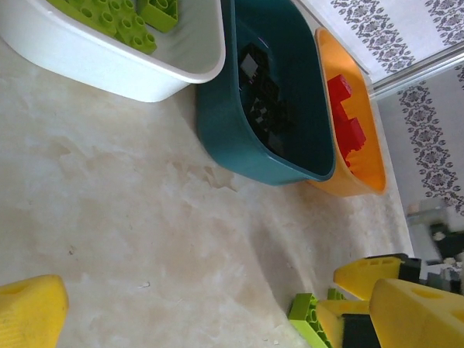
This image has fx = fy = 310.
finger-to-lime green lego at (157, 8) gap - 0.267m
the white tub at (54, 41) axial distance ahead of gripper - 0.120m
the white tub offset left or right of the jaws - 0.094m to the left
gripper-frame up/down to the white tub - 0.068m up
